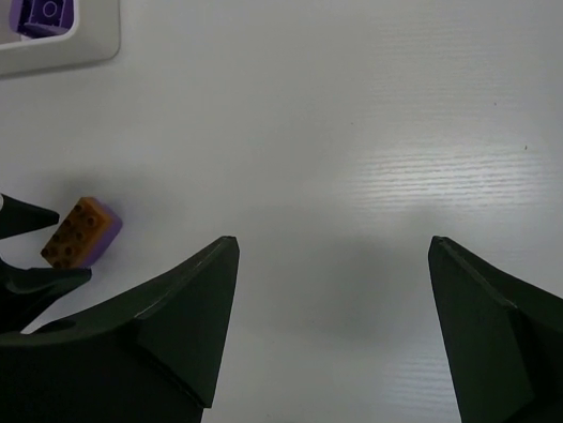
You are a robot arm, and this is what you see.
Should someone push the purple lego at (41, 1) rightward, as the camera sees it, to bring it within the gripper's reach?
Yes

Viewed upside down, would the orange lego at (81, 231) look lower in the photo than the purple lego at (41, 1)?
No

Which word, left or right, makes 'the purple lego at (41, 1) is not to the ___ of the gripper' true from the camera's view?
Right

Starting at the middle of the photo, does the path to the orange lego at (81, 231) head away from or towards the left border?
Towards

